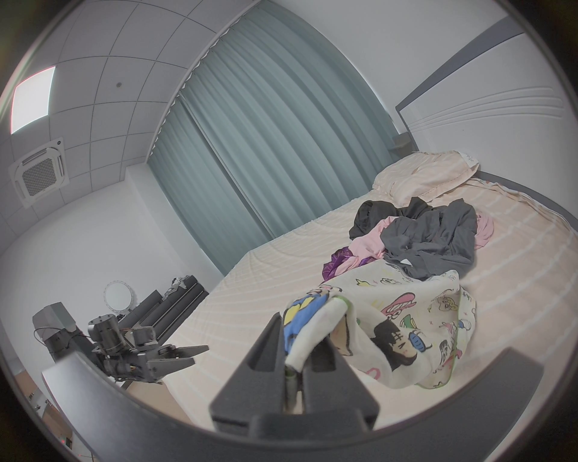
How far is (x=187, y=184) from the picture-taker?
2.11 meters

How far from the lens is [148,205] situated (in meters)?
2.14

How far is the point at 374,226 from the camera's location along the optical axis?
507mm

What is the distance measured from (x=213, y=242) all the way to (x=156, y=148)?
205.6 cm

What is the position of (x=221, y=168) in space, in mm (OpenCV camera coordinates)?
(-852, -790, 1802)

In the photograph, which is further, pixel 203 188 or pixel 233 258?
pixel 233 258

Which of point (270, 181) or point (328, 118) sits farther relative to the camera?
point (270, 181)

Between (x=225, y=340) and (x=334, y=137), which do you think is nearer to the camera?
(x=225, y=340)

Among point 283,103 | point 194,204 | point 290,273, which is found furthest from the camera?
point 194,204

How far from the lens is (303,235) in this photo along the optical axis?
117.6 centimetres

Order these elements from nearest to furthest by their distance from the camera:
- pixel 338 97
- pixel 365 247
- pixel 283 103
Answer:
1. pixel 365 247
2. pixel 338 97
3. pixel 283 103

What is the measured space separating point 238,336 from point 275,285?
0.952 feet

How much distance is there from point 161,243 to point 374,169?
3.44 m

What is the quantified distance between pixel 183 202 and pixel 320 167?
7.457 ft

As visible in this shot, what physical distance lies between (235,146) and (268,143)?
0.42 m

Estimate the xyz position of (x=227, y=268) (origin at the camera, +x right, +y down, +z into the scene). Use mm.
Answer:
(-1091, 664, 2646)

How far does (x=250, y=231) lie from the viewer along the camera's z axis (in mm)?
2070

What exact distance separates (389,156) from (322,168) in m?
0.68

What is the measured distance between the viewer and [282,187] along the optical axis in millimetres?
1655

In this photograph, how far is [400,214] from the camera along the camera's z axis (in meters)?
0.49

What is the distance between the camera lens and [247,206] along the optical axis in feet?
6.31

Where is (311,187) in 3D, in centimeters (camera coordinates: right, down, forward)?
(23.5, -44.3, 155.0)

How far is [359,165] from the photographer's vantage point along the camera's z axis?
134.5 cm
